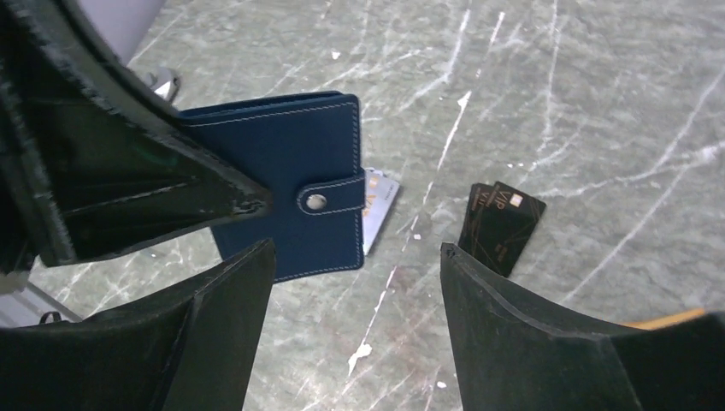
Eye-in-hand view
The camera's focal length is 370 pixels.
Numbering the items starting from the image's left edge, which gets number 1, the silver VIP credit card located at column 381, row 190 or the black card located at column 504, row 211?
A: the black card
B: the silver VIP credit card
B

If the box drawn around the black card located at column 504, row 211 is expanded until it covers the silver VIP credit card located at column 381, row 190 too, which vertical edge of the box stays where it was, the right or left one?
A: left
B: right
B

